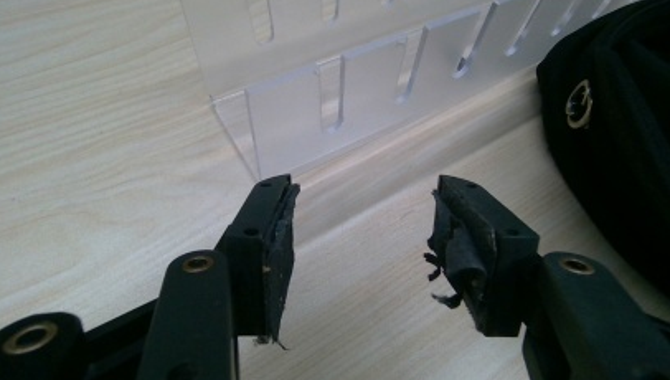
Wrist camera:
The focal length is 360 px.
distance camera point 652,185
Use inches. No need to be exact. Answer in JSON.
=> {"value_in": 6}
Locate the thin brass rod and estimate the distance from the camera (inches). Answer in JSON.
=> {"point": null, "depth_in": null}
How far does the rack at pixel 357,95 lie from the point of view of this shot? Use inches. No need to be exact. Answer in JSON.
=> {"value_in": 6}
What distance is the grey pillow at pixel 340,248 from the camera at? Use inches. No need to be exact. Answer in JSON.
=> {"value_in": null}
